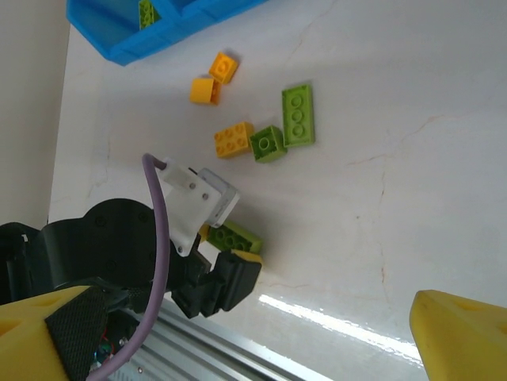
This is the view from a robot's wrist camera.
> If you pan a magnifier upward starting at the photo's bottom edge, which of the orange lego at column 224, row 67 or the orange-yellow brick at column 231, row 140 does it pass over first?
the orange-yellow brick
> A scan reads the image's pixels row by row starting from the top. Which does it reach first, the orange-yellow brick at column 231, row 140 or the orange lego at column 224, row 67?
the orange lego
